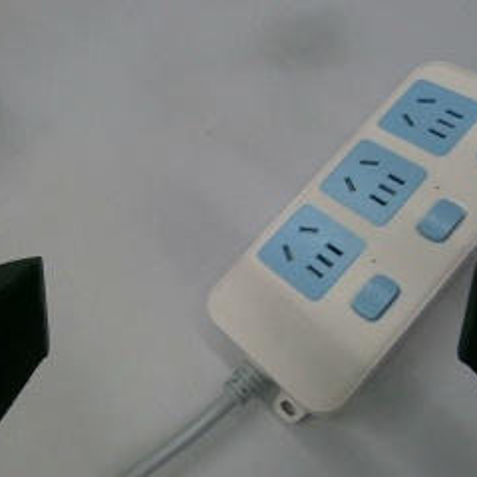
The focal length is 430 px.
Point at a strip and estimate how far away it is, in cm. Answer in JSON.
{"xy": [384, 229], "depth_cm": 17.8}
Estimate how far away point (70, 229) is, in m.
0.26
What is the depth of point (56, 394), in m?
0.22
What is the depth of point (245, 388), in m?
0.18
